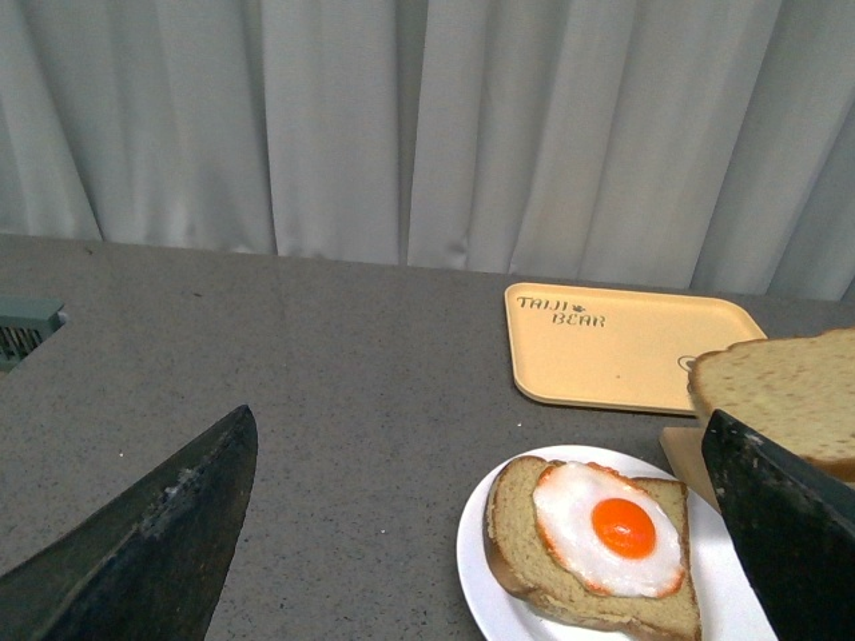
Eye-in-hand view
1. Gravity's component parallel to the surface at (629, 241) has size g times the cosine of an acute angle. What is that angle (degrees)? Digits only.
3
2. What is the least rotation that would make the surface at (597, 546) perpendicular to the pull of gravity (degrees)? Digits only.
11
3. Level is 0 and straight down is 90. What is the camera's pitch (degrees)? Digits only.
32
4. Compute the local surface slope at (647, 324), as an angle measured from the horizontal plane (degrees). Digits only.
1
